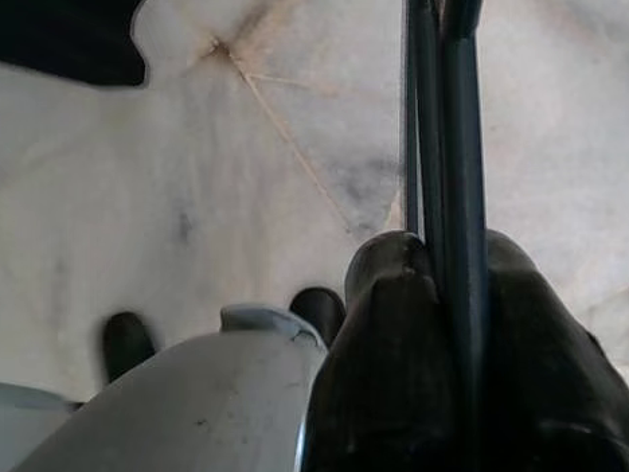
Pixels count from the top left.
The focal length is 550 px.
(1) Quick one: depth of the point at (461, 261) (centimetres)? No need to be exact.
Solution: 7 cm
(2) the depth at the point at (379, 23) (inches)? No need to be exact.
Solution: 24 in
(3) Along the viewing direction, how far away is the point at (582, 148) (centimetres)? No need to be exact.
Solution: 60 cm
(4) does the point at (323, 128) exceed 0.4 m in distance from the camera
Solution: Yes
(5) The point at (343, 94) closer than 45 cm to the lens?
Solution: No
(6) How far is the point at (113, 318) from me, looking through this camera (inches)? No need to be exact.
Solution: 26 in
